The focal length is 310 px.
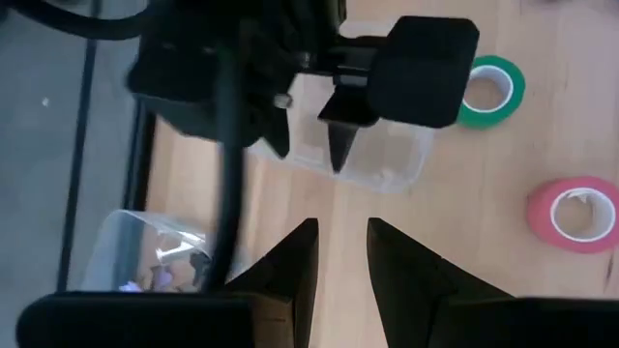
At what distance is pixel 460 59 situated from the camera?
12.6 cm

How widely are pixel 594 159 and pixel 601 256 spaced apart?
0.083 metres

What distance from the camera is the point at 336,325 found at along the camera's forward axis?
0.315 m

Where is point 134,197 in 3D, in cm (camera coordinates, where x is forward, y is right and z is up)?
(37.8, -21.5, -2.5)

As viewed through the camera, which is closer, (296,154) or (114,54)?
(296,154)

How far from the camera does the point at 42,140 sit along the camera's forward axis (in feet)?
5.380

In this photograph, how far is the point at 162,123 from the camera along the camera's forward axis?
394 mm

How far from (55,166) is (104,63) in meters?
0.594

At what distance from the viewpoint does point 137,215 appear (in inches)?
12.42

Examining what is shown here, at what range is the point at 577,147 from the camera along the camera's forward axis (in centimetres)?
27.0

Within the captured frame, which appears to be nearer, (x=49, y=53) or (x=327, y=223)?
(x=327, y=223)

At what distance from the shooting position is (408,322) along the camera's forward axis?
0.070m

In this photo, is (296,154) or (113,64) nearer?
(296,154)

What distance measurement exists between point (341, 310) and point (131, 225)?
0.263 m

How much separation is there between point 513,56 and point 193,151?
0.352 m

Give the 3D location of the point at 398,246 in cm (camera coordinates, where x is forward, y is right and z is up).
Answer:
(8.1, 2.3, -1.8)

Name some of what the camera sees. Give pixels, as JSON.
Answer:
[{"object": "empty clear plastic box", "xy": [388, 159]}]

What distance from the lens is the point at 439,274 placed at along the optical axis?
0.066m
